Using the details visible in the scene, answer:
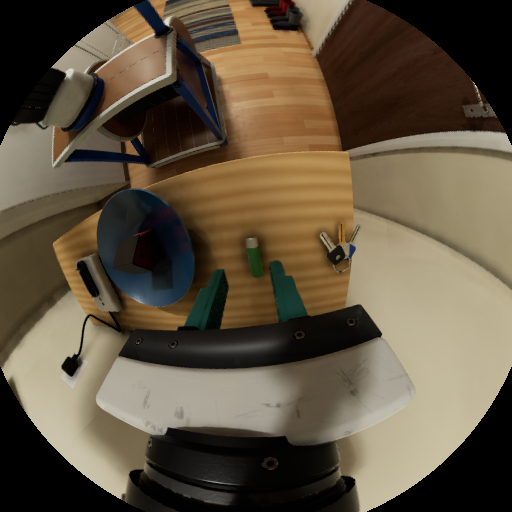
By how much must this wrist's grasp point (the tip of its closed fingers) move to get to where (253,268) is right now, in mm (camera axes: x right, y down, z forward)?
(4, -3, 40)

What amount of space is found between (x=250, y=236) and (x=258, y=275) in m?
0.047

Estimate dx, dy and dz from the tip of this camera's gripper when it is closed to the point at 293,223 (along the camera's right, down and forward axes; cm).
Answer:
(5.0, -5.4, 3.3)

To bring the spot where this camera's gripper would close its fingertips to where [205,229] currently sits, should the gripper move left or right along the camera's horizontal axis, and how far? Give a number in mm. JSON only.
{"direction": "left", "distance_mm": 51}

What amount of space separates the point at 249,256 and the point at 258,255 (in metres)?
0.010

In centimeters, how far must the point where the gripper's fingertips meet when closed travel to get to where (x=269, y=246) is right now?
5.7

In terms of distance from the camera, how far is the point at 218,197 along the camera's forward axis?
6.77 inches

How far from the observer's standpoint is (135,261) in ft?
0.454

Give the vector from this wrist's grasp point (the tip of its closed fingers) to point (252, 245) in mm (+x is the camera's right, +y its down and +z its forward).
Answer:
(3, -28, 28)

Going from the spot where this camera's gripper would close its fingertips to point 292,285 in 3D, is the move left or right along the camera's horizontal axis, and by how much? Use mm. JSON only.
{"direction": "right", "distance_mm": 31}

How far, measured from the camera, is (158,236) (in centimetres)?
18.3

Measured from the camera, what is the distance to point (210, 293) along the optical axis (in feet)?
0.369

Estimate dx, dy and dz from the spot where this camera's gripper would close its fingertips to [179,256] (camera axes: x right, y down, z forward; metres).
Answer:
(-0.083, -0.016, 0.032)

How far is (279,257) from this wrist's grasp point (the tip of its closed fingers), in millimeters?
63

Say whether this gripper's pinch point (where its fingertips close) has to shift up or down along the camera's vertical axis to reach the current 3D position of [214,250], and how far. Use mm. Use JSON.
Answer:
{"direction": "up", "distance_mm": 24}

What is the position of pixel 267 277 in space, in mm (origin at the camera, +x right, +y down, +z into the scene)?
(15, 27, 213)

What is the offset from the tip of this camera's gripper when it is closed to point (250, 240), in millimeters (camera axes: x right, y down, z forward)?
(1, -33, 26)

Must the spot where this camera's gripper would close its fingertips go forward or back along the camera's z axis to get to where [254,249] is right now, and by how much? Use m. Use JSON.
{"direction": "forward", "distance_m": 0.031}

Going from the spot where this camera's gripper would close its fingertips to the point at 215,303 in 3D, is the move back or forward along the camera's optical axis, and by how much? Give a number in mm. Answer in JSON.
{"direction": "back", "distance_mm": 45}
